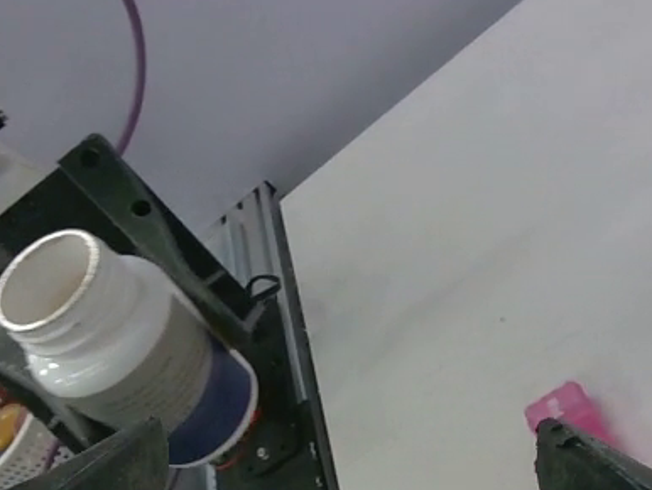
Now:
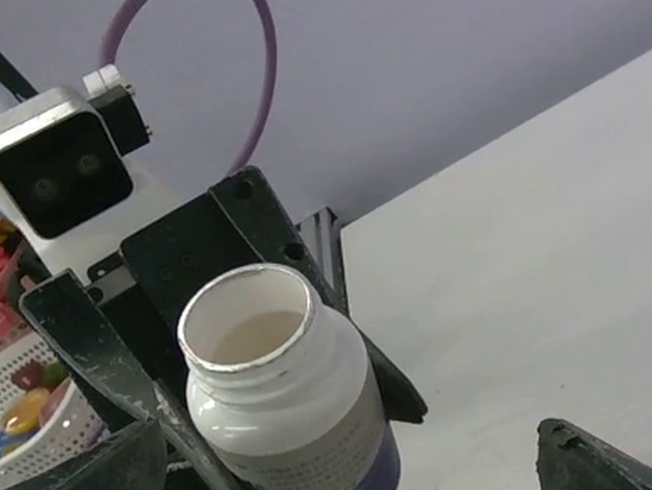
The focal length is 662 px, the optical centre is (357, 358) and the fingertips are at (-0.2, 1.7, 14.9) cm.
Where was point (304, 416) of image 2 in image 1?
[116, 357]
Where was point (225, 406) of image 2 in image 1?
[48, 359]
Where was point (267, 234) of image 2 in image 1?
[116, 196]
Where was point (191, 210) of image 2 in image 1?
[49, 185]
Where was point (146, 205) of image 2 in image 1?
[12, 186]
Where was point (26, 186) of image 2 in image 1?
out of view
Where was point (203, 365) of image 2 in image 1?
[10, 327]
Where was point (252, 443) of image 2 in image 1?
[84, 386]
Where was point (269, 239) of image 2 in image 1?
[118, 200]
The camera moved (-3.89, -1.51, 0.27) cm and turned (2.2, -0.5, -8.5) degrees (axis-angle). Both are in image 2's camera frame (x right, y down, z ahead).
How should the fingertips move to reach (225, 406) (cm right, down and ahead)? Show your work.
In image 1: (48, 359)
Lens distortion: small
With the camera's turn undone = (48, 359) rotated by (-2.2, 0.5, 8.5) degrees = (56, 339)
Shift in x = 56 - 225 = -169 px
Pixels from centre = 56 - 357 = -301 px
Depth = (focal length * move right - pixels from centre * move ahead) / shift = (662 * (-3.89) - (-301) * 0.27) / (-169) = (-2575.18 - (-81.27)) / (-169) = -2493.91 / (-169) = 14.8 cm
Right of the camera = (x - centre x) * depth / focal length = (225 - 357) * 14.8 / 662 = -3.0 cm
Down from the camera = (y - centre y) * depth / focal length = (406 - 358) * 14.8 / 662 = 1.1 cm
From the fingertips = (right, down, depth) - fingertips = (-3.0, 1.1, 14.8) - (-0.2, 1.7, 14.9) = (-2.8, -0.6, -0.1) cm
Between the fingers? maybe
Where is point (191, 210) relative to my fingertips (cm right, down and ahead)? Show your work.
In image 1: (49, 185)
Lens distortion: small
With the camera's turn undone = (49, 185) rotated by (-2.2, 0.5, 8.5) degrees = (86, 170)
Shift in x = 86 - 191 = -105 px
Pixels from centre = 86 - 357 = -271 px
Depth = (focal length * move right - pixels from centre * move ahead) / shift = (662 * (-3.89) - (-271) * 0.27) / (-105) = (-2575.18 - (-73.17)) / (-105) = -2502.01 / (-105) = 23.8 cm
Right of the camera = (x - centre x) * depth / focal length = (191 - 357) * 23.8 / 662 = -6.0 cm
Down from the camera = (y - centre y) * depth / focal length = (210 - 358) * 23.8 / 662 = -5.3 cm
From the fingertips = (right, down, depth) - fingertips = (-6.0, -5.3, 23.8) - (-0.2, 1.7, 14.9) = (-5.8, -7.0, 8.9) cm
Between the fingers? no
